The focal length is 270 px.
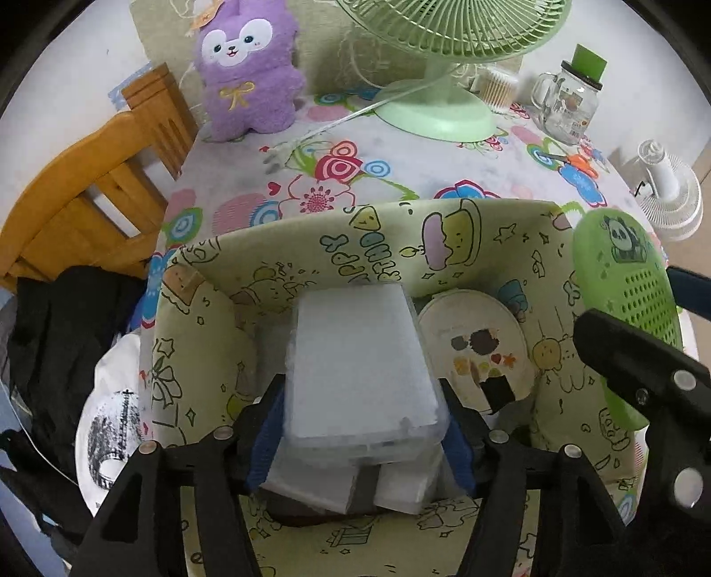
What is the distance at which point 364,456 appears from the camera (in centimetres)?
9.0

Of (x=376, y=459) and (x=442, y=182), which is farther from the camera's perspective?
(x=442, y=182)

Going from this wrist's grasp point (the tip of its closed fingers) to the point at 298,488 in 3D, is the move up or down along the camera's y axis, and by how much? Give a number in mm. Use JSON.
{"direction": "down", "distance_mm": 49}

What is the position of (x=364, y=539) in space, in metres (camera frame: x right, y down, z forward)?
(0.003, 0.109, 0.096)

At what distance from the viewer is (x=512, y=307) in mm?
154

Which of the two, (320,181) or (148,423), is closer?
(148,423)

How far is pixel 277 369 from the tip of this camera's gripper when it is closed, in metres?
0.063

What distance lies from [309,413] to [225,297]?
8.0cm

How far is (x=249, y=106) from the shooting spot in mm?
238

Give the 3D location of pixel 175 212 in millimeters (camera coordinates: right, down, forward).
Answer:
(-203, -108, 240)

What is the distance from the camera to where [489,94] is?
0.288 m

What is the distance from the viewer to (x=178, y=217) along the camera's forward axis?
23.7 centimetres

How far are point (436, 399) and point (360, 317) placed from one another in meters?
0.047

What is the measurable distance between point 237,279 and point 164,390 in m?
0.063

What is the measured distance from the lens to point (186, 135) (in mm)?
290

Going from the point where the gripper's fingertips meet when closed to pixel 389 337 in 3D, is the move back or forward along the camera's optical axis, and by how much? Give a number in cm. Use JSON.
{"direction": "back", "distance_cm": 2.1}

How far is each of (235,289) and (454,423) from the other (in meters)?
0.117

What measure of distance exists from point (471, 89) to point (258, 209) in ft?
1.308

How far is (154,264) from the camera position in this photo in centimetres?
21.6

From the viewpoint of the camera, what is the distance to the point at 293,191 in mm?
238

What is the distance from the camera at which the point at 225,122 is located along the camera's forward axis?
0.254 metres

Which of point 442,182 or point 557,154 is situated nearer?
point 442,182

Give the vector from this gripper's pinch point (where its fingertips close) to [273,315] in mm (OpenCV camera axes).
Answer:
(-52, -31, 32)

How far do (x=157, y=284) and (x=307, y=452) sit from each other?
0.224m

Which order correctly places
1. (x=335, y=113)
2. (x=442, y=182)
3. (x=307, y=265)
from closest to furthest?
(x=307, y=265) < (x=442, y=182) < (x=335, y=113)

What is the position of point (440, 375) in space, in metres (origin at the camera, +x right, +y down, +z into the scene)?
(0.043, 0.034, 0.135)

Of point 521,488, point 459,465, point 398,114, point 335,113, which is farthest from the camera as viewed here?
point 335,113
